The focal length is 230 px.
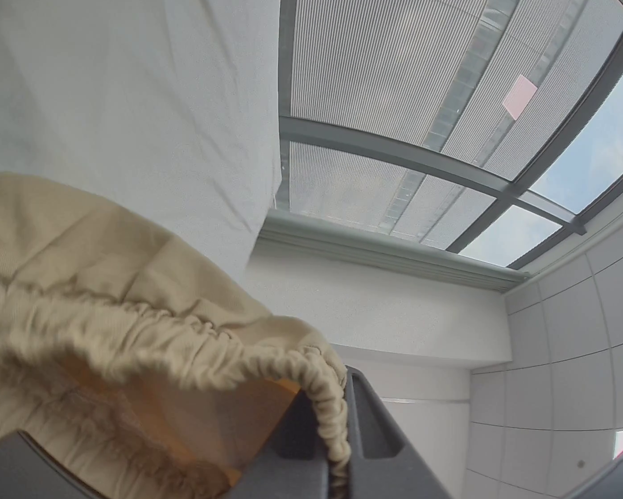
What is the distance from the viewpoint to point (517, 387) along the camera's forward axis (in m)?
1.573

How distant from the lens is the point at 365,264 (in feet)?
6.838

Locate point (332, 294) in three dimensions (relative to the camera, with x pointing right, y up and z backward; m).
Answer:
(0.184, -0.391, -1.992)

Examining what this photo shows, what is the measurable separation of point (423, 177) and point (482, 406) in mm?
2703

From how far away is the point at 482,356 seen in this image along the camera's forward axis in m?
1.797

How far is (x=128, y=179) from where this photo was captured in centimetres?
35.3

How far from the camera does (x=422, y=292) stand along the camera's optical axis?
2054 mm

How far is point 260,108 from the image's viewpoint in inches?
33.89

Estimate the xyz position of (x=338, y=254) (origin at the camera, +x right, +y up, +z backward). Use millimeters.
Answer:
(233, -45, -2014)

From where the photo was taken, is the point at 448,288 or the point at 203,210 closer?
the point at 203,210

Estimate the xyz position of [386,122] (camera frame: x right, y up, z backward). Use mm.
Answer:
(422, 728, -1182)

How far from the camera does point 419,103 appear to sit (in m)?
1.026

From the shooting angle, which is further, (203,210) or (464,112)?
(464,112)

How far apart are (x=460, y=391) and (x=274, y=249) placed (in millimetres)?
2776

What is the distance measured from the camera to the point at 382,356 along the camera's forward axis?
6.535 feet

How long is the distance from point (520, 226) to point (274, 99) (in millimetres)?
2033

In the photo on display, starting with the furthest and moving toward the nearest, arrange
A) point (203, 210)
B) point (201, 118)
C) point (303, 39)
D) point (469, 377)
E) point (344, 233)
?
point (469, 377) > point (344, 233) > point (303, 39) > point (203, 210) > point (201, 118)

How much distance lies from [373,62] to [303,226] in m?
1.208

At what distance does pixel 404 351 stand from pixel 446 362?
0.659 metres

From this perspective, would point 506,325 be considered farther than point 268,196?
Yes

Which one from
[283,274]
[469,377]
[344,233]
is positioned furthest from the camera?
[469,377]

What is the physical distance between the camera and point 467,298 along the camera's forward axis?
205.4 centimetres

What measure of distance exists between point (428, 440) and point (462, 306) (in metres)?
1.639
